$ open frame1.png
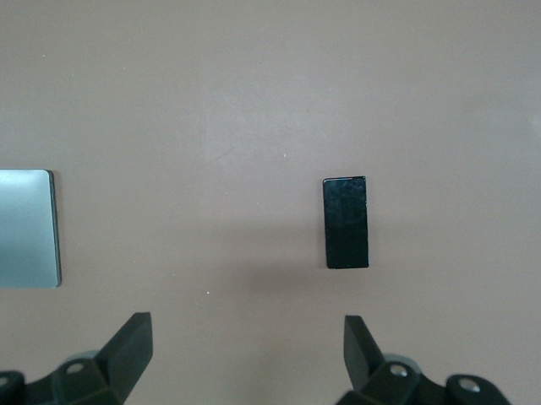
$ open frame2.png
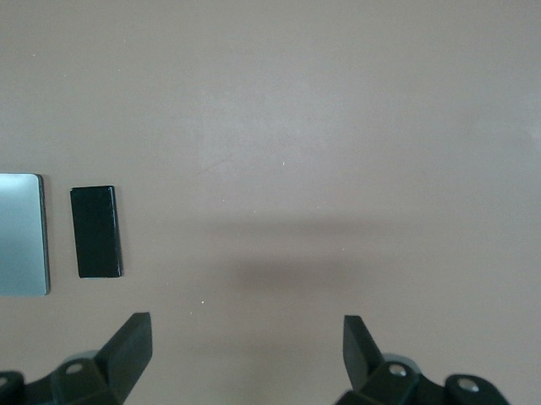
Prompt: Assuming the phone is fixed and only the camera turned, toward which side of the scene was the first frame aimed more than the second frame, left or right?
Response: left

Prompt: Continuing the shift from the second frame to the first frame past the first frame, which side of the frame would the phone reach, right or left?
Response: right

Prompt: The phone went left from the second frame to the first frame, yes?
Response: no

